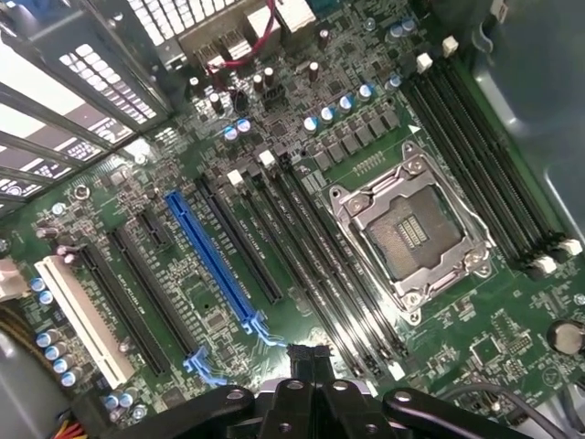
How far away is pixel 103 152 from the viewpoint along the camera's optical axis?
220 mm

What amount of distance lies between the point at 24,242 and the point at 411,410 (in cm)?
23.7

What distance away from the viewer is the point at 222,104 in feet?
0.74

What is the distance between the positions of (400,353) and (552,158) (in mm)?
153

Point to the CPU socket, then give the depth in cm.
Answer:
(411, 234), 23.0 cm

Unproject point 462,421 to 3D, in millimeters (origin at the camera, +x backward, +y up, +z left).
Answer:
(-84, -47, -40)

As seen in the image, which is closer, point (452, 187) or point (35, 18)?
point (35, 18)

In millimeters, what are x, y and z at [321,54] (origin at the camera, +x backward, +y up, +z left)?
(-232, 109, -19)

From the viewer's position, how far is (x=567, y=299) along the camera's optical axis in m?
0.24

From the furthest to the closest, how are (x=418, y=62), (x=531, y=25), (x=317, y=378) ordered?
(x=418, y=62) → (x=531, y=25) → (x=317, y=378)

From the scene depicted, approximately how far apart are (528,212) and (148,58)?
248mm

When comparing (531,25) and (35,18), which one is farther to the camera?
(531,25)

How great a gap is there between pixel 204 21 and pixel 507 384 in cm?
29.0

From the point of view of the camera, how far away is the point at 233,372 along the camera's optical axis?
0.22 meters

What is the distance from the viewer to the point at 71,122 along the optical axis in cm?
17.5

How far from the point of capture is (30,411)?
194 mm

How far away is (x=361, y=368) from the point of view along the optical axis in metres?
0.23

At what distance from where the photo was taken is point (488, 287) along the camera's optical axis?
23.5 cm
